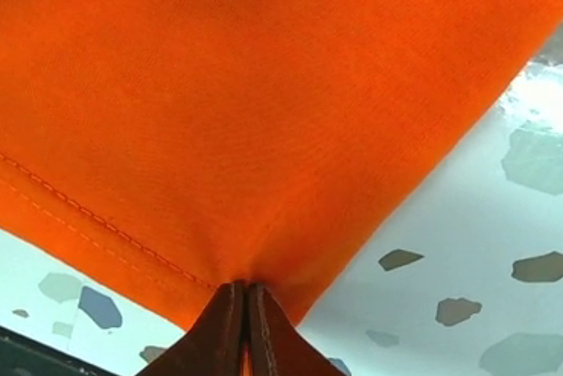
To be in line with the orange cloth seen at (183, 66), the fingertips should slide 1.2cm left.
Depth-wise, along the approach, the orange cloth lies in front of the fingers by 2.1cm.
